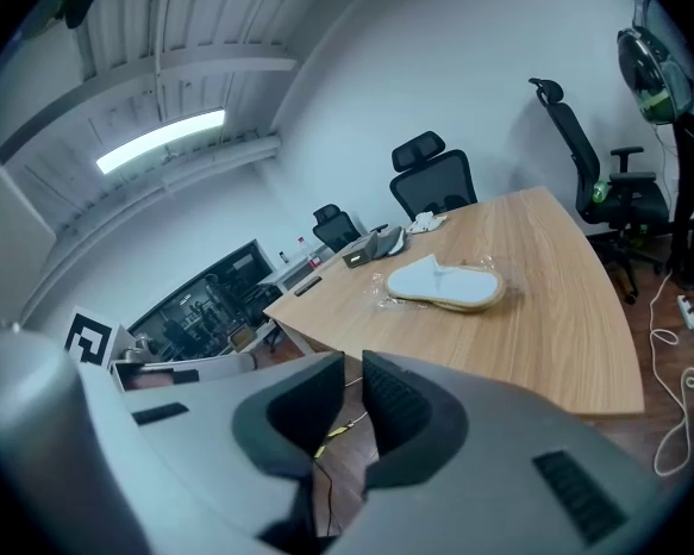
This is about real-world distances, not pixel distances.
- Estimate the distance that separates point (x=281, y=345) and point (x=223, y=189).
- 2.46 m
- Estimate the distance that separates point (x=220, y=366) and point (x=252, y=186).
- 3.21 m
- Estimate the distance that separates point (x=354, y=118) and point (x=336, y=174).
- 0.67 m
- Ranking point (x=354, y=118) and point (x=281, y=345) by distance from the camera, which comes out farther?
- point (x=281, y=345)
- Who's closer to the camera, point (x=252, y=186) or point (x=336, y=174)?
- point (x=336, y=174)
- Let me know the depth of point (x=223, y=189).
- 2.29 m
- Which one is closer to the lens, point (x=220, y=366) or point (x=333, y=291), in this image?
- point (x=220, y=366)
